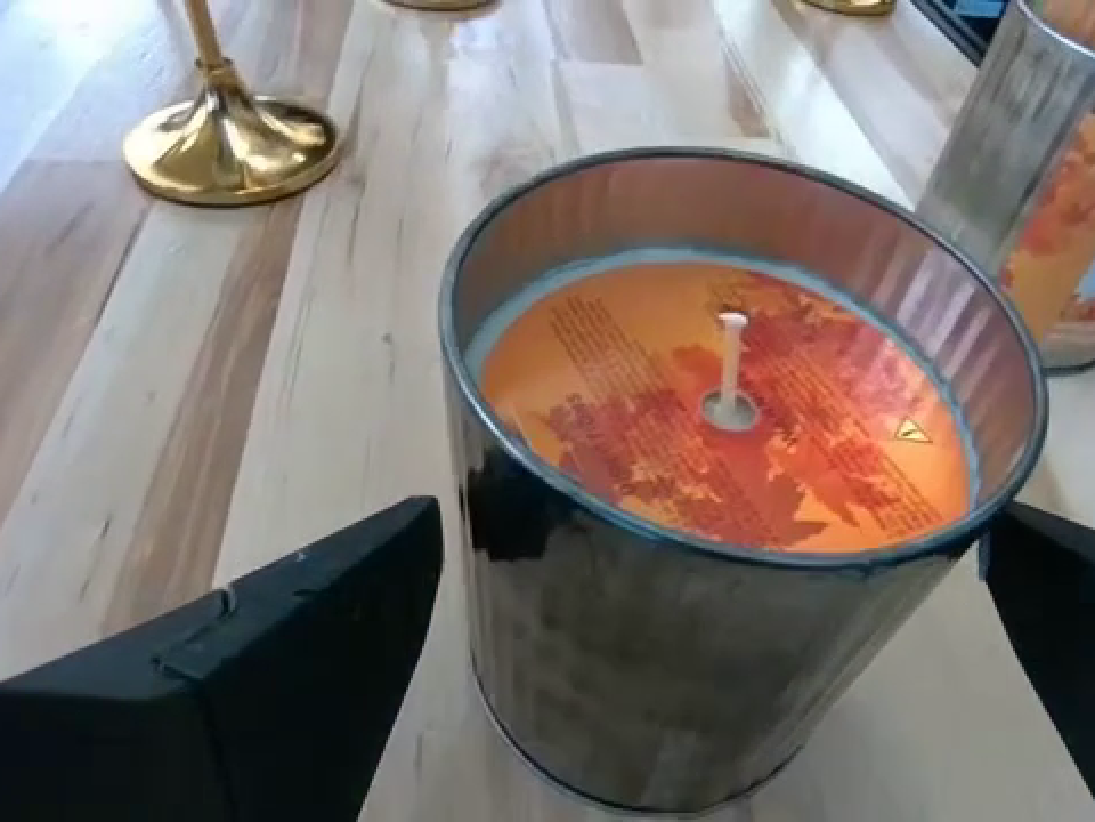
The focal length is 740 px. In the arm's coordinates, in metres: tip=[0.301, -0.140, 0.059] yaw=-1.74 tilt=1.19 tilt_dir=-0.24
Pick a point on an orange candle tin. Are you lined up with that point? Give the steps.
Orange candle tin: pixel (733, 457)
Spot straight below the gripper: (714, 547)
Error right in the picture ≈ -0.001 m
Error up in the picture ≈ 0.003 m
Picture right, in the arm's axes = (cos(yaw), sin(yaw)) = (cos(-1.74), sin(-1.74)) = (-0.168, -0.986)
Picture up, in the arm's axes = (-sin(yaw), cos(yaw)) = (0.986, -0.168)
Move = error right · picture right + error up · picture up = -0.001 · (-0.168, -0.986) + 0.003 · (0.986, -0.168) = (0.003, 0.000) m
Target = tip + move = (0.301, -0.140) + (0.003, 0.000) = (0.304, -0.140) m
Length of the move = √(0.003² + 0.000²) = 0.003 m
Lined up (within 0.02 m)? 0.003 < 0.02, so yes
